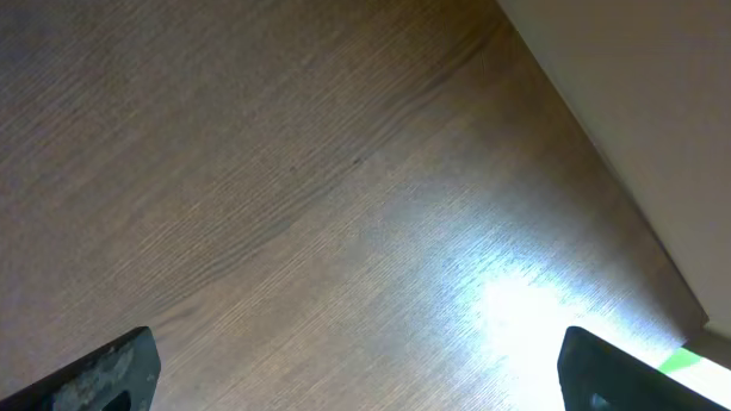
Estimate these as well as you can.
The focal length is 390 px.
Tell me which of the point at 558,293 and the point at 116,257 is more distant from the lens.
the point at 558,293
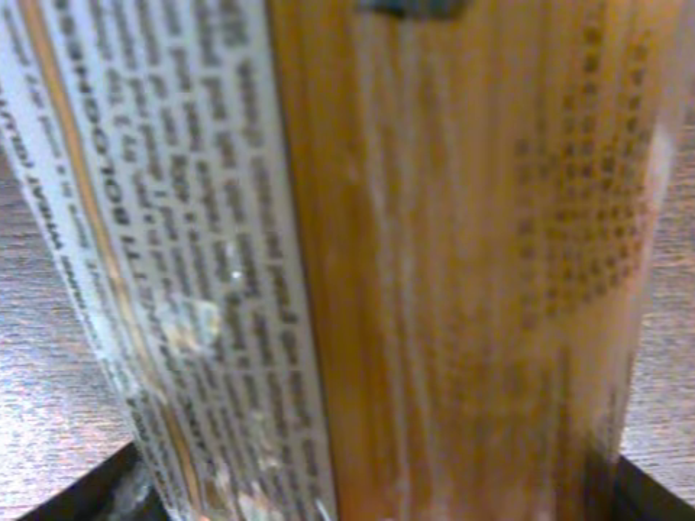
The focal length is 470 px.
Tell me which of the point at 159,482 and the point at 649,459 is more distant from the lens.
the point at 649,459
